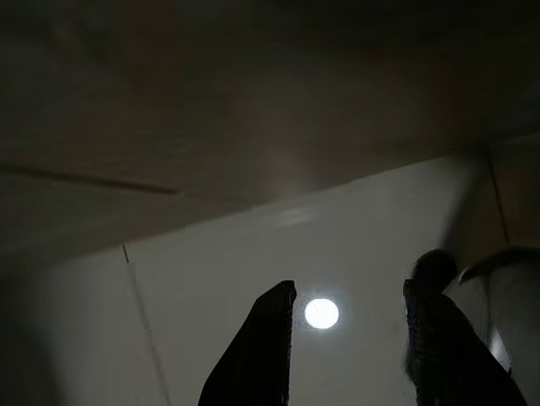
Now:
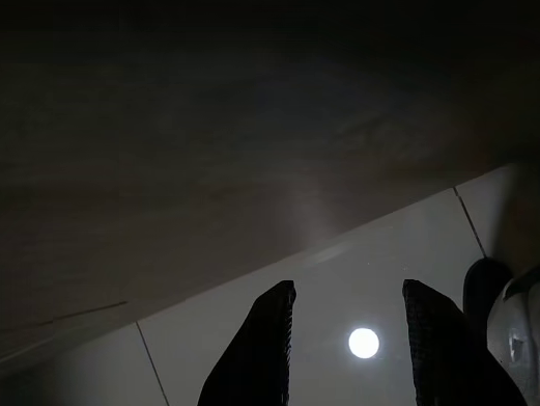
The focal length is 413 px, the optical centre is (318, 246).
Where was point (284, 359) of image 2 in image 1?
on the gripper
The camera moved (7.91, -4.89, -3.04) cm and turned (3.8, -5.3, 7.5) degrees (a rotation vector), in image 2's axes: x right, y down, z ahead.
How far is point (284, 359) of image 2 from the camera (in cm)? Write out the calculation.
In image 1: it moves with the camera, so can't triangulate
Estimated depth ≈ 9.0 cm
